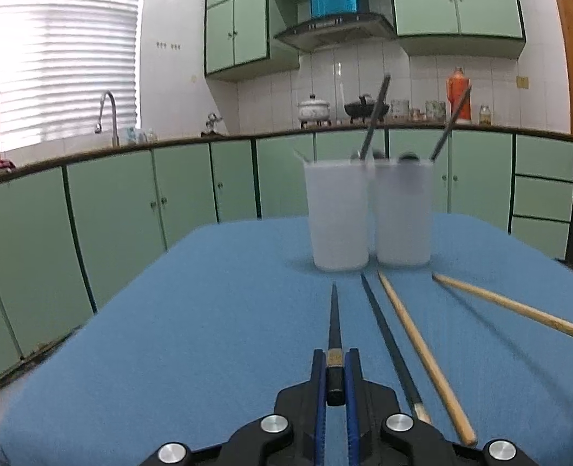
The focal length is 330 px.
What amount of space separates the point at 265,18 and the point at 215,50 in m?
0.504

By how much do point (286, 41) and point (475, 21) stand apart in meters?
1.303

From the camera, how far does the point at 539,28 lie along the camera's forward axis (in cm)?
147.6

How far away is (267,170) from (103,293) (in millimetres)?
1348

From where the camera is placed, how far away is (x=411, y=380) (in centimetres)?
17.5

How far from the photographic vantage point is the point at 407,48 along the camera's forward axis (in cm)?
188.6

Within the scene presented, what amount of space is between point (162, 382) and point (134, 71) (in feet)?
7.646

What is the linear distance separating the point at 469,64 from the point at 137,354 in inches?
96.90

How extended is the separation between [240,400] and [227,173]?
1.988 m

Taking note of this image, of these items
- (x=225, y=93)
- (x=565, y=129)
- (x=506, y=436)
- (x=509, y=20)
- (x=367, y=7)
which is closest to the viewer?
(x=506, y=436)

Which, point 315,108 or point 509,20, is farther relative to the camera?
point 315,108

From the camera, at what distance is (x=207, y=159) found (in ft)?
6.264

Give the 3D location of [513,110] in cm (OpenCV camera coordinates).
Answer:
(148.4, -89.6, 176.5)

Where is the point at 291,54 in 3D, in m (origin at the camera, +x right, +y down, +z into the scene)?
(-0.008, -1.422, 2.372)

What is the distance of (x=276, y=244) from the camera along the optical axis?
1.618 feet

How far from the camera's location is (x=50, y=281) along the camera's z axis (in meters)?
1.134

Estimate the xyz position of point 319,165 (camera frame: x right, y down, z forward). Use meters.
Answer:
(0.034, -0.072, 0.352)

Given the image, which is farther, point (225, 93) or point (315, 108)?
point (225, 93)

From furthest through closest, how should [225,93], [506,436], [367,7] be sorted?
[225,93] > [367,7] > [506,436]

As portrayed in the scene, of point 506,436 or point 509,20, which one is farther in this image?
point 509,20

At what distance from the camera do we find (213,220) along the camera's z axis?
1992mm

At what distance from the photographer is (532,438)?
0.112 metres

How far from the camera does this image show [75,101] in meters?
1.596
